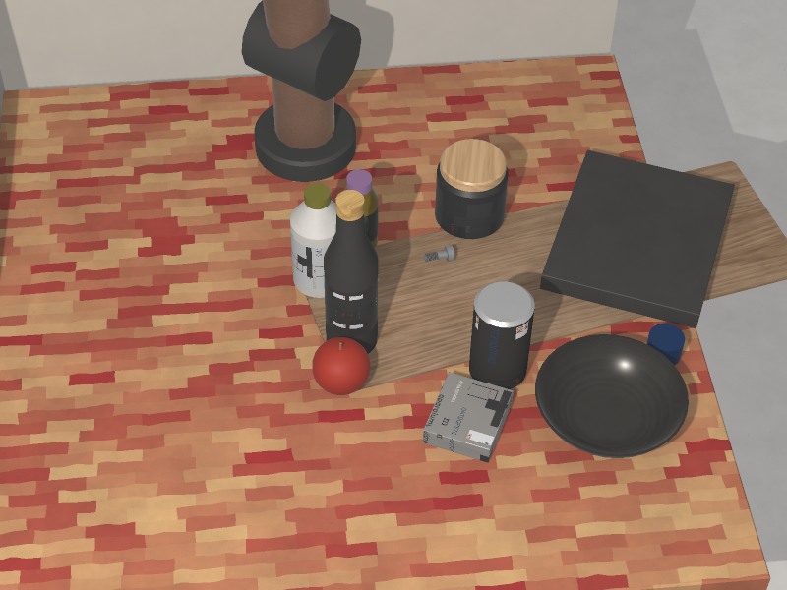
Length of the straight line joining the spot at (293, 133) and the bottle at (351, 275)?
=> 1.1 ft
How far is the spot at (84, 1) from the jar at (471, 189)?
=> 2.0 ft
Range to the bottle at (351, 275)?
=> 5.6 ft
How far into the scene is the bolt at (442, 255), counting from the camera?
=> 6.2 ft
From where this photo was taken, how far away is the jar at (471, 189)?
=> 6.1 ft
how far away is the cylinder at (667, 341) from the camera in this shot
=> 5.9 ft
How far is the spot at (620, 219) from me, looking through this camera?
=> 6.3 ft
